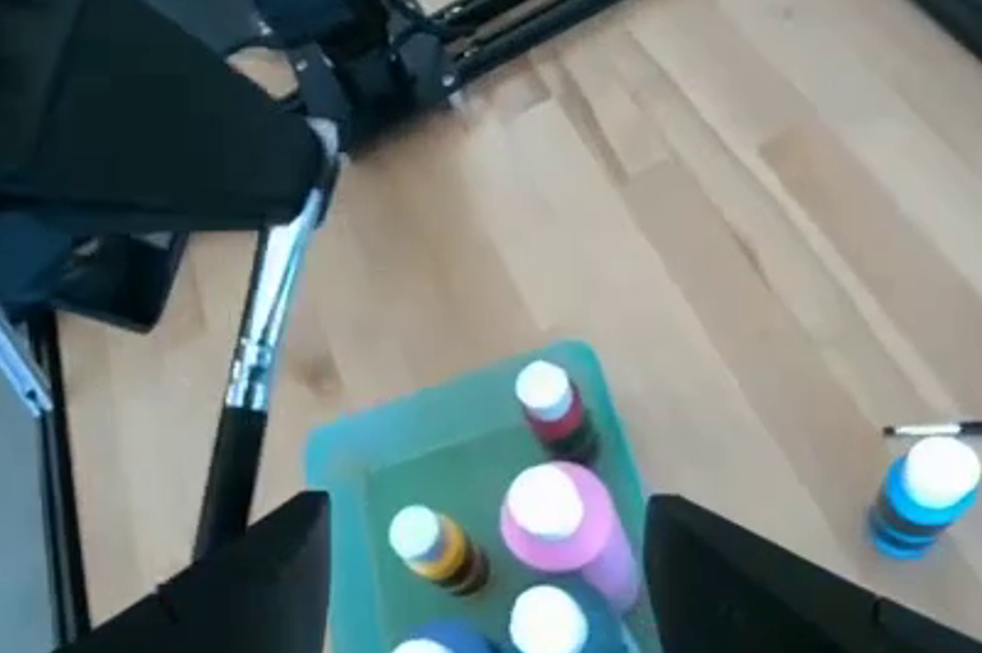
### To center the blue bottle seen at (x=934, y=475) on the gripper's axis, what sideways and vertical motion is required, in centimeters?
right by 20.9 centimetres / down by 9.7 centimetres

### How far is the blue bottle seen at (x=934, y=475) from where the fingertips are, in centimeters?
31.2 centimetres

